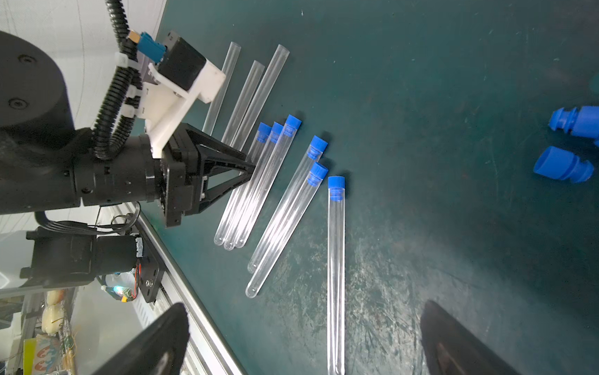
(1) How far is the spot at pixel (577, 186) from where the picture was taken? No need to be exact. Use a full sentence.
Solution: The estimated depth of the spot at pixel (577, 186) from the camera is 13 cm.
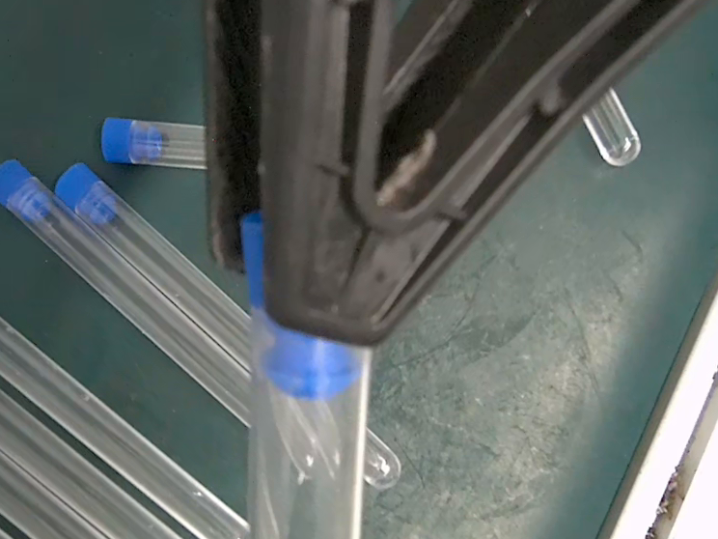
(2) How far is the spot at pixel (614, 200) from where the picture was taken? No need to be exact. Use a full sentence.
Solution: The estimated depth of the spot at pixel (614, 200) from the camera is 26 cm.
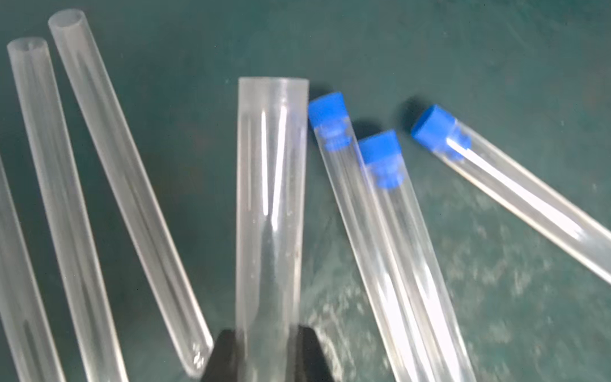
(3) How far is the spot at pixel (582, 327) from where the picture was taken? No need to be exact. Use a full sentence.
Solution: The estimated depth of the spot at pixel (582, 327) from the camera is 17 cm.
